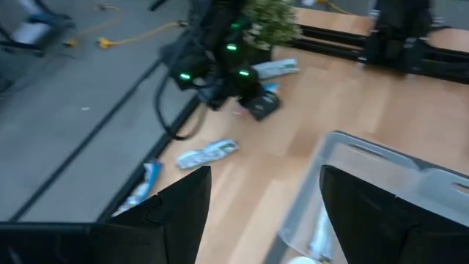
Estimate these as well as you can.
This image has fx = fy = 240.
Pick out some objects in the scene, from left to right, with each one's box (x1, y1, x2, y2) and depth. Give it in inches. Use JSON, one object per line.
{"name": "yellow power cord", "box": [63, 4, 123, 48], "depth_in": 104.2}
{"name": "yellow power cord", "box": [97, 21, 188, 49], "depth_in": 99.4}
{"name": "gray plastic bin", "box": [265, 132, 469, 264], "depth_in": 15.6}

